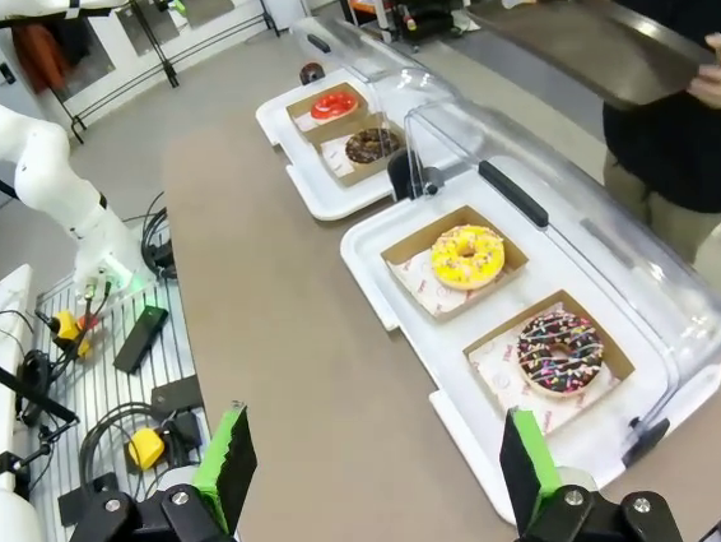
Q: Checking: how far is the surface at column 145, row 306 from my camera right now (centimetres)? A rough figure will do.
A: The surface at column 145, row 306 sits about 91 centimetres away.
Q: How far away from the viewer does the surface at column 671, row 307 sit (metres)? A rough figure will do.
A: About 0.31 metres from the camera.
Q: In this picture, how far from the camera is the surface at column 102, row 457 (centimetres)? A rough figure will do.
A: That's 70 centimetres.
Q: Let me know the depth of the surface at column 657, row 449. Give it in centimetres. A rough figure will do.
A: That's 38 centimetres.
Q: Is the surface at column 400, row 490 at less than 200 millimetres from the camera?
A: No.
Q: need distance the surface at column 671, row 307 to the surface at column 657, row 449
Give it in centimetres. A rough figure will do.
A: Straight line: 18 centimetres.
